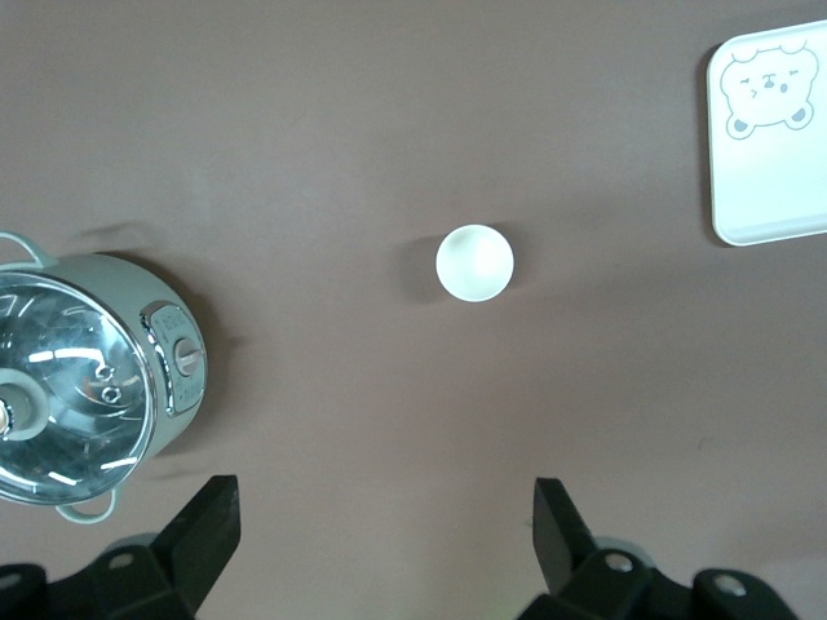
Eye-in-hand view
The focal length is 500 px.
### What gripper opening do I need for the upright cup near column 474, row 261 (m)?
Roughly 0.08 m.

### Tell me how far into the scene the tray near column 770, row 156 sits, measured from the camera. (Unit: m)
0.55 m from the camera.

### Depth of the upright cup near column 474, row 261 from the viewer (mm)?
About 522 mm from the camera.

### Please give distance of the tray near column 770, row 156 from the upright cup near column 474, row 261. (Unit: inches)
That's roughly 14 in.

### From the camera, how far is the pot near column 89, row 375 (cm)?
Estimated at 53 cm.

